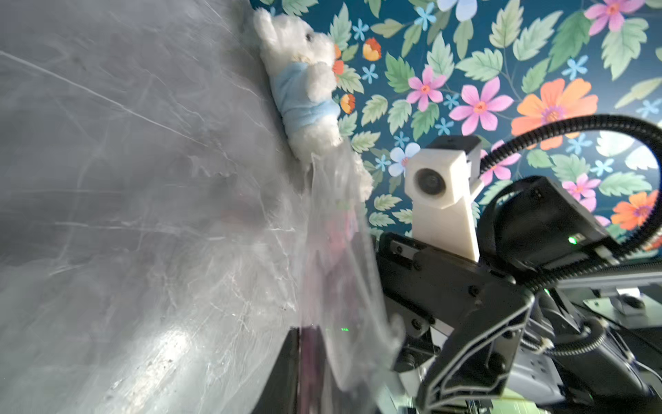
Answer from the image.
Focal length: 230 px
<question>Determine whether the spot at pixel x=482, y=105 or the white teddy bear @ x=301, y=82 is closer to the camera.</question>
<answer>the white teddy bear @ x=301, y=82</answer>
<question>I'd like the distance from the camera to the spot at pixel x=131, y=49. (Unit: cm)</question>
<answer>20.5 cm</answer>
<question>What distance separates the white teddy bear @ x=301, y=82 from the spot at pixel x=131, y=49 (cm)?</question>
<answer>19.0 cm</answer>
